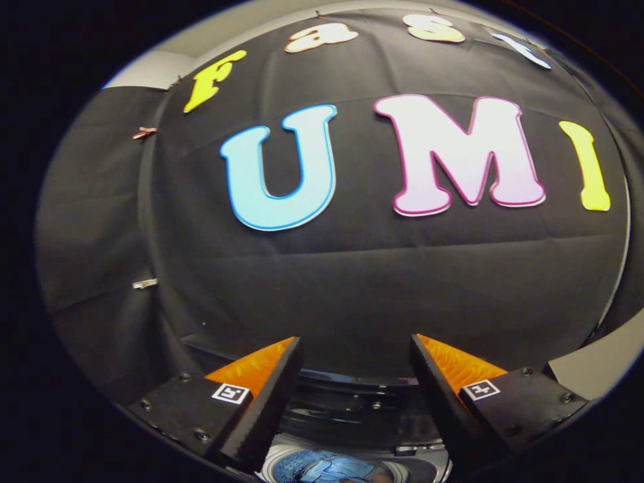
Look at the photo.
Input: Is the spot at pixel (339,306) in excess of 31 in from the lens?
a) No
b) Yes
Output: a
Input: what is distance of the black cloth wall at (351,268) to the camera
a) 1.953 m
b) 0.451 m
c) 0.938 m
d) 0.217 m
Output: b
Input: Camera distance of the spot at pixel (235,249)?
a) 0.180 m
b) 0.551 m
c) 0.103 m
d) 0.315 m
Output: b
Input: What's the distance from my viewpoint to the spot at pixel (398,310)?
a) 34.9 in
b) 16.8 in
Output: b
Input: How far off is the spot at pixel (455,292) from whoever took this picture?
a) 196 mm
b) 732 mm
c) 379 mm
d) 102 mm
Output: c
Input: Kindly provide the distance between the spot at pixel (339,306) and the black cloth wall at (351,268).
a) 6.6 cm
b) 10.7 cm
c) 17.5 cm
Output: b
